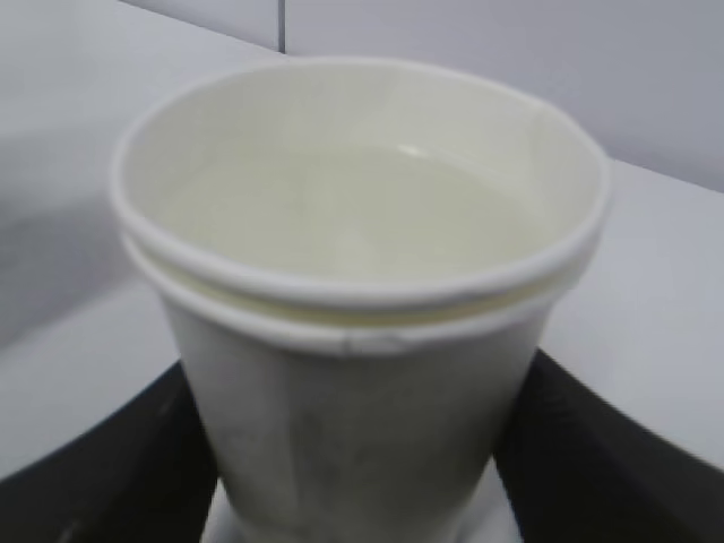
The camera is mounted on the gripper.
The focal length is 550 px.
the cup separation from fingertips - 6 centimetres
